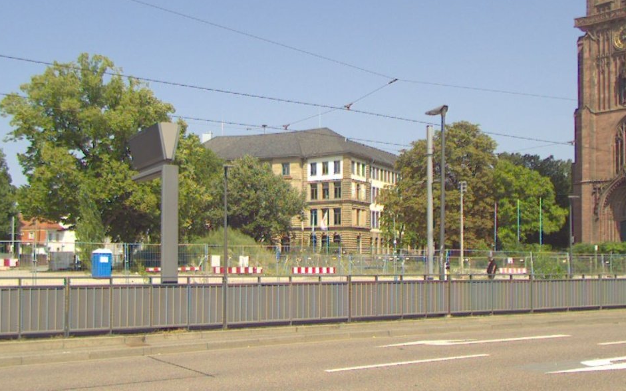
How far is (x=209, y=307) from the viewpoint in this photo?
38.1ft

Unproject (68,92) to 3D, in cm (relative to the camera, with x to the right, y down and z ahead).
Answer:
(-2277, -916, 6001)

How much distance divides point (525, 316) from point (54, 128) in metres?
56.1

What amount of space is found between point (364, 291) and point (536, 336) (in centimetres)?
341

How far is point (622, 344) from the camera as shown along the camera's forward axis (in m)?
10.8

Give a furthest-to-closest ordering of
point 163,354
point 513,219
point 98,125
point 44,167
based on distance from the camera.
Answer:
point 513,219, point 98,125, point 44,167, point 163,354

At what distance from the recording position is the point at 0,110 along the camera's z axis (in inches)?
2345

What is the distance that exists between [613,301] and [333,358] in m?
12.8

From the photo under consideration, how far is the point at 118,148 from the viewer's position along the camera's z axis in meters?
63.6

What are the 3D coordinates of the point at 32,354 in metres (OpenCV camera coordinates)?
(-4.13, 2.23, 9.24)

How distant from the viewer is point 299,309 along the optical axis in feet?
41.7

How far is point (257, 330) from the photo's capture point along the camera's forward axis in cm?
1185

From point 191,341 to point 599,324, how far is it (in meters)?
9.46

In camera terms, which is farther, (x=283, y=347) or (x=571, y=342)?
(x=571, y=342)

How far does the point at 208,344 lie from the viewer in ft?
35.3

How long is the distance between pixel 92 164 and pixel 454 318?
5741 cm

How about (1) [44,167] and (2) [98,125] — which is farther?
(2) [98,125]

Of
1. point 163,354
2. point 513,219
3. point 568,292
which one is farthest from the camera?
point 513,219

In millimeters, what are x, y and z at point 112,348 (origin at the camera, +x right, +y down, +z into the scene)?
(-3148, 2300, 9914)

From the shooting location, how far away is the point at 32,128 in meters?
59.2

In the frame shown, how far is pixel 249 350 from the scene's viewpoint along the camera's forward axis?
10.1 m

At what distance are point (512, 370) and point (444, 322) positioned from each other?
19.7ft

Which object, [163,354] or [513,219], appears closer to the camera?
[163,354]
